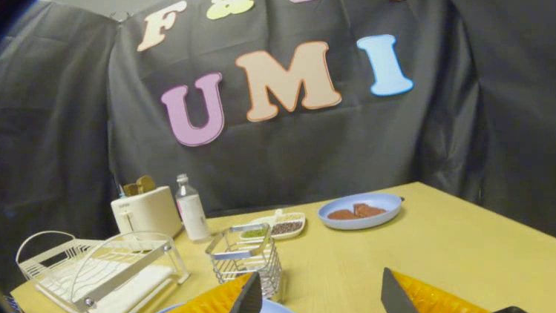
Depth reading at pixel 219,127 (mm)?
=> About 939 mm.
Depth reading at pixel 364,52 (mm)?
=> About 802 mm.
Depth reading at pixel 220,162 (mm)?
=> About 950 mm.
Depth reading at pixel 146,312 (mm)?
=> About 259 mm.
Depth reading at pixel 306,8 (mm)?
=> About 850 mm.
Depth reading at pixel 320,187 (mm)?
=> About 873 mm.
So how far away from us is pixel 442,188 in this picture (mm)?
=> About 719 mm.
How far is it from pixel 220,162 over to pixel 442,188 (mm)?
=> About 850 mm.
